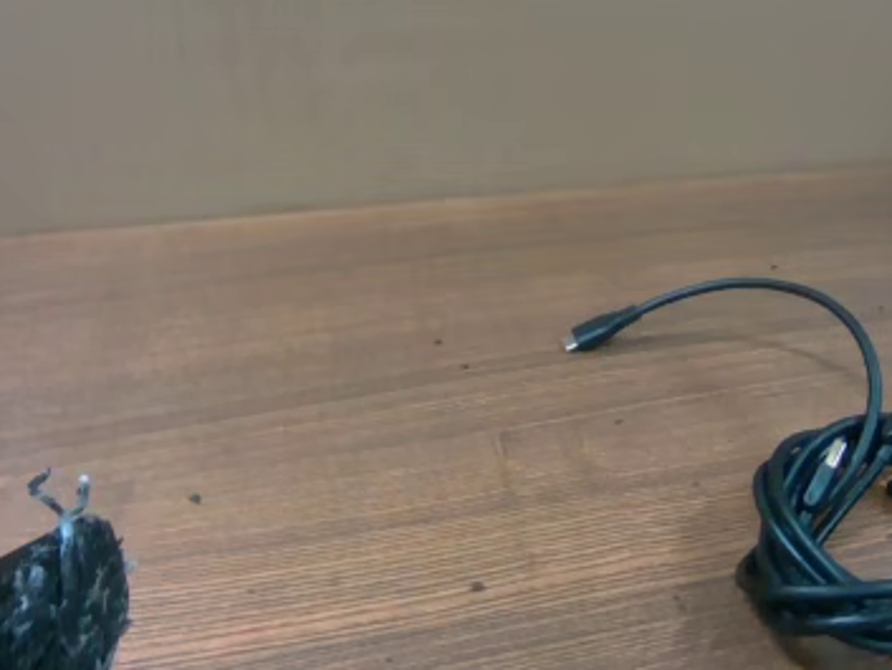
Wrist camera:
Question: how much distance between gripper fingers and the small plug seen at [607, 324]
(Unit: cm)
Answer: 35.9

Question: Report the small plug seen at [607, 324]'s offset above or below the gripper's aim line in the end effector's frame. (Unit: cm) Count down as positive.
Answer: 15.0

